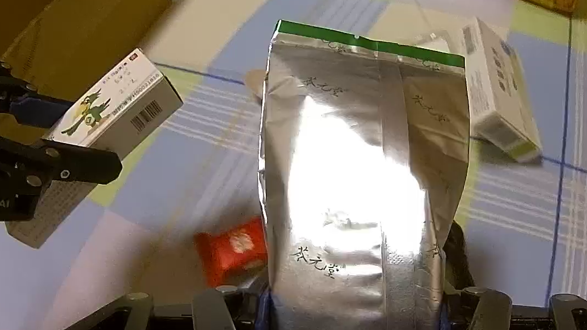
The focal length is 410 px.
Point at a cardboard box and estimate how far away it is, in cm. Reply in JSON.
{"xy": [121, 109], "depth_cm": 18.7}
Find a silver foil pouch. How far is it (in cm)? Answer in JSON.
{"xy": [365, 129], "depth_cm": 12.4}
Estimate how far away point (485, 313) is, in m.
0.082
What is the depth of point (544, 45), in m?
0.414
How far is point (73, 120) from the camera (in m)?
0.188
